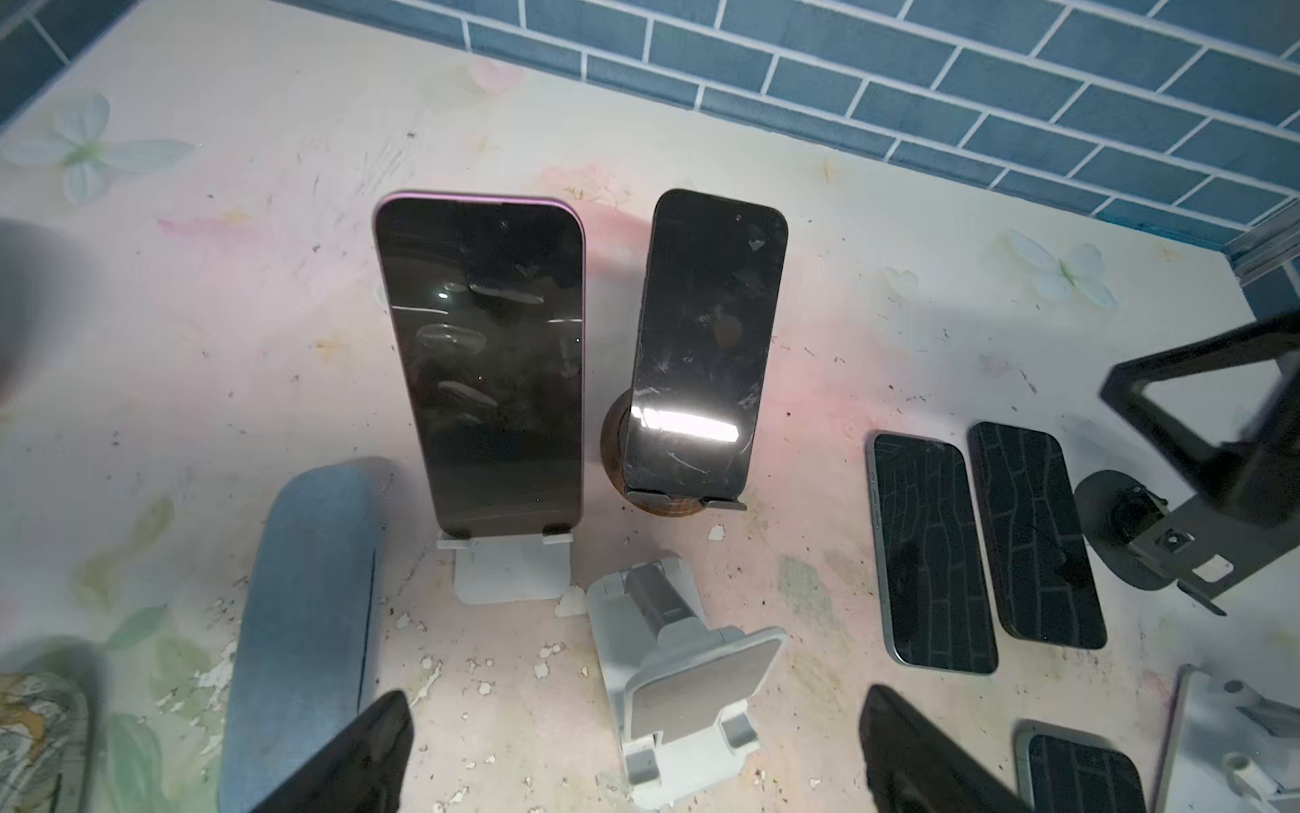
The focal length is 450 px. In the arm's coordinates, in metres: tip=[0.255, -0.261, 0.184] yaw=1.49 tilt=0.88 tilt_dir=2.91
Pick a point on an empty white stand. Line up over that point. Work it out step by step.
Empty white stand: pixel (676, 676)
Spot straight below the gripper: (573, 673)
Offset right in the picture: about 0.031 m
Offset up in the picture: about 0.003 m
Picture right, in the arm's axes = (cos(yaw), sin(yaw)) = (cos(1.49), sin(1.49)) = (0.081, 0.997)
Picture up, in the arm's axes = (-sin(yaw), cos(yaw)) = (-0.997, 0.081)
Move = offset right * picture right + offset up * picture up = 0.031 * (0.081, 0.997) + 0.003 * (-0.997, 0.081) = (0.000, 0.031) m
New position = tip + move = (0.255, -0.261) + (0.000, 0.031) = (0.255, -0.230) m
Distance to move = sqrt(0.000^2 + 0.031^2) = 0.031 m
Lined up before the move (within 0.02 m)? 0.031 >= 0.02, so no
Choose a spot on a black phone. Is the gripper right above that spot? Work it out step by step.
Black phone: pixel (703, 344)
Spot straight below the gripper: (573, 673)
Offset right in the picture: about 0.057 m
Offset up in the picture: about 0.150 m
Picture right, in the arm's axes = (cos(yaw), sin(yaw)) = (cos(1.49), sin(1.49)) = (0.081, 0.997)
Picture up, in the arm's axes = (-sin(yaw), cos(yaw)) = (-0.997, 0.081)
Move = offset right * picture right + offset up * picture up = 0.057 * (0.081, 0.997) + 0.150 * (-0.997, 0.081) = (-0.145, 0.069) m
New position = tip + move = (0.255, -0.261) + (-0.145, 0.069) = (0.110, -0.192) m
Distance to move = sqrt((-0.145)^2 + 0.069^2) = 0.161 m
Lined up (within 0.02 m)? 0.161 >= 0.02, so no
